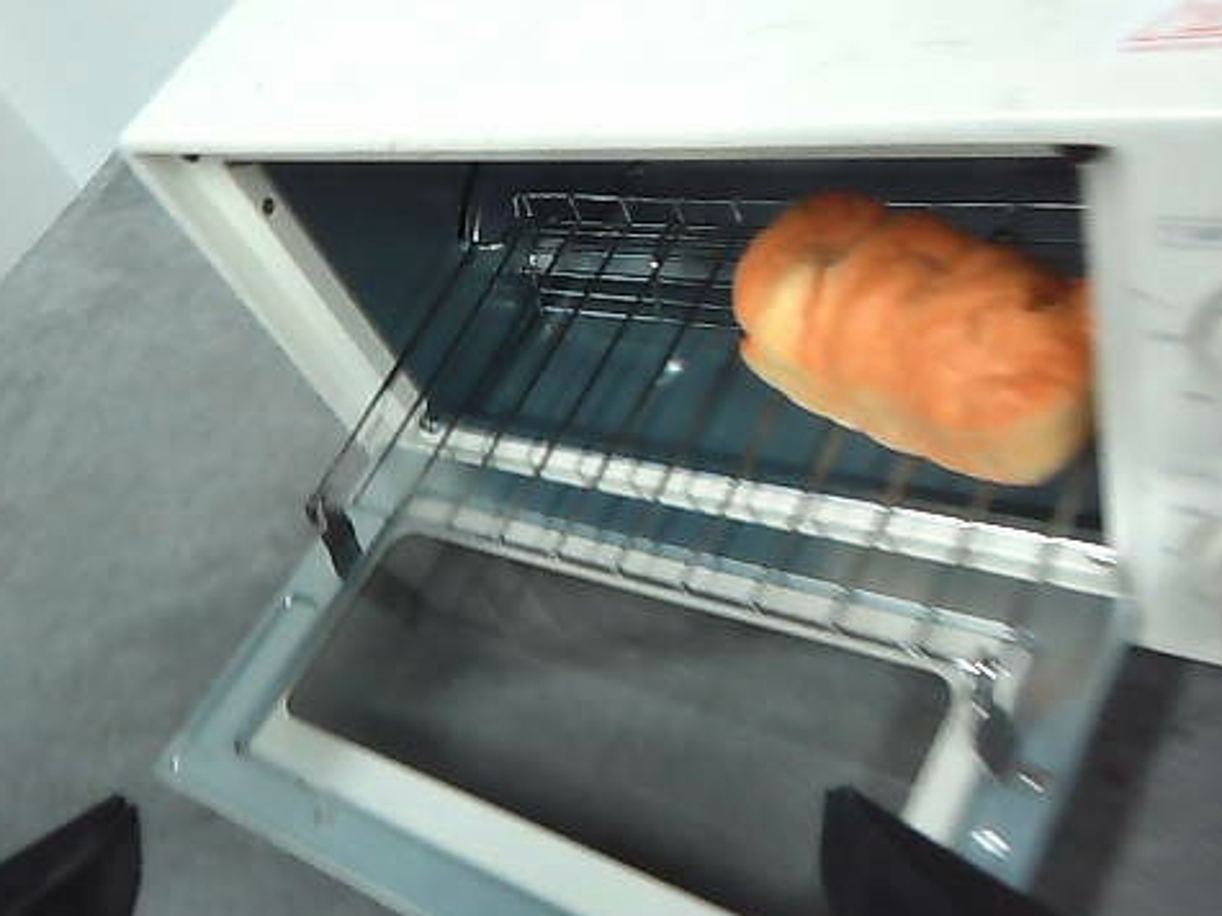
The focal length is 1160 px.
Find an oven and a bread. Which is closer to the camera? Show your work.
Oven: pixel (616, 605), depth ≈ 44.5 cm
Bread: pixel (924, 335), depth ≈ 28.7 cm
Depths: 28.7 < 44.5
Closer to the camera: bread
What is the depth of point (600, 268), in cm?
49.5
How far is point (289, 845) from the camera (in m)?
0.40
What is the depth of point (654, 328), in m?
0.48
